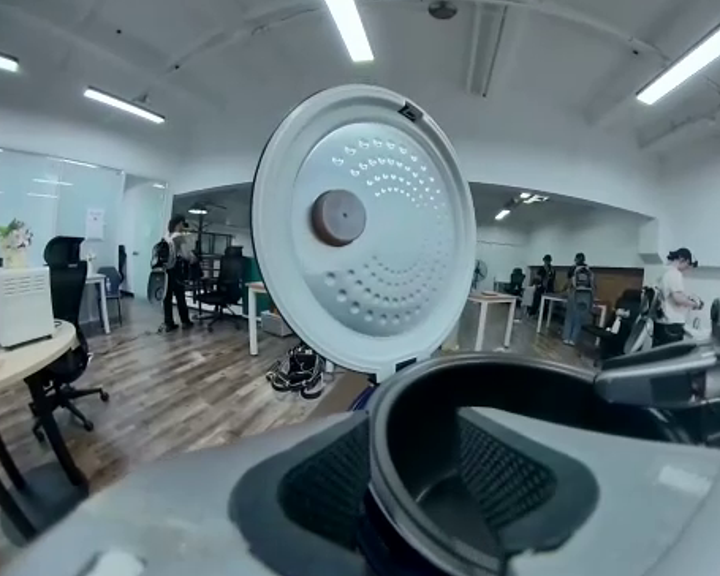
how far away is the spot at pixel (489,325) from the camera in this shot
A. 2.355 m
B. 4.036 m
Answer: B
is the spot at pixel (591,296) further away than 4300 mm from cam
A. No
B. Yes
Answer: A
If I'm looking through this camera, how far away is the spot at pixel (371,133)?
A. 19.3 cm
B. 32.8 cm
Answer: A
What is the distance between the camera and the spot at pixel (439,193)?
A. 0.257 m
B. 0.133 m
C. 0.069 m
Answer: A
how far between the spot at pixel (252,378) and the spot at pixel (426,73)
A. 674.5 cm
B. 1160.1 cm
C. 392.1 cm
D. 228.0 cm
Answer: C
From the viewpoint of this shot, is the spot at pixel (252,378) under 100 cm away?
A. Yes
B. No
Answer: B
